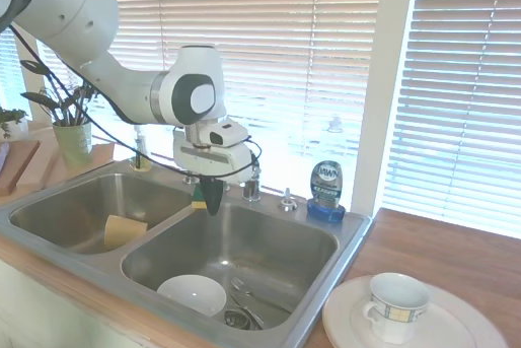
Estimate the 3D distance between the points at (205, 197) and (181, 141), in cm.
12.7
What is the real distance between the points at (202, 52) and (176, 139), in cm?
20.5
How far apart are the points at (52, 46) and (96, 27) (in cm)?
6.2
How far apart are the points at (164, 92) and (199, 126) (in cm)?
12.0
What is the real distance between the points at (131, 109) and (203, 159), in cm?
18.2
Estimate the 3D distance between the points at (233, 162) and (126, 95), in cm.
22.3
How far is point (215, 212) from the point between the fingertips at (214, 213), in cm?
1.1
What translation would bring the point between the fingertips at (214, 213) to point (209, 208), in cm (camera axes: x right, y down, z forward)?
-1.1, -1.1, -1.3
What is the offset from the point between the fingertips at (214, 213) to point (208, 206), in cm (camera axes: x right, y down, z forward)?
-1.3, -1.6, -1.3
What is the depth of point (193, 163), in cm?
82.8
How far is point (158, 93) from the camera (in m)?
0.647
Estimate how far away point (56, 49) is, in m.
0.492
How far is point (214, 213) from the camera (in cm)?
85.5
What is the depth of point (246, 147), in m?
0.749
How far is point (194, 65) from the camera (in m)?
0.675
